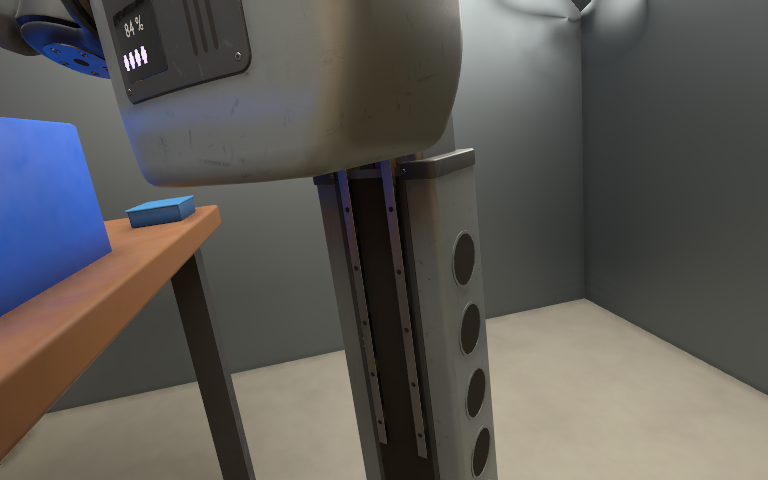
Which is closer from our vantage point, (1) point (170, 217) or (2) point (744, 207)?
(1) point (170, 217)

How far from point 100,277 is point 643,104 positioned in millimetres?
1699

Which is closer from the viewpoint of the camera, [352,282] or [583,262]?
[352,282]

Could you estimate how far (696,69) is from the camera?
1.300 metres

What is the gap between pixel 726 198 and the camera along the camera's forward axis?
50.26 inches

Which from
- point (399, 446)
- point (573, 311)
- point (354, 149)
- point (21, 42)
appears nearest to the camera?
point (354, 149)

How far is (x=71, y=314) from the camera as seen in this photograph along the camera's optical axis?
356 millimetres

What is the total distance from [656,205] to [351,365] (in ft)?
4.885

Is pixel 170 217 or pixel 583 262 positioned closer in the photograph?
pixel 170 217

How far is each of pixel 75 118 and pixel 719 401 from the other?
2247 mm

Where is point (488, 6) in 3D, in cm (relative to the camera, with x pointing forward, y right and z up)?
(166.8, 40.8, 91.1)

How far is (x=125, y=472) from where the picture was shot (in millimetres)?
1288

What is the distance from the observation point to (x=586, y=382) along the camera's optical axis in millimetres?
1424

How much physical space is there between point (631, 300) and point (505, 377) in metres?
0.669

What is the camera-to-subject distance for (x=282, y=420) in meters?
1.435

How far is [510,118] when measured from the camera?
1783mm

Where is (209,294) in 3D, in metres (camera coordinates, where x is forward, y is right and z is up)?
(1.002, -0.409, -0.128)

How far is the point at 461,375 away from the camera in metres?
0.421

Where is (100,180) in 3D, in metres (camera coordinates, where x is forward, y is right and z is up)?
(1.528, -1.014, 0.213)

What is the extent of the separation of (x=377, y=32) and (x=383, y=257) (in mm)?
234

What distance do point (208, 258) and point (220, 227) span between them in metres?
0.132

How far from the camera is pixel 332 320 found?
5.965ft

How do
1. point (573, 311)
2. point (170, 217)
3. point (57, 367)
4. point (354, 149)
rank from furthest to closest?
point (573, 311)
point (170, 217)
point (57, 367)
point (354, 149)
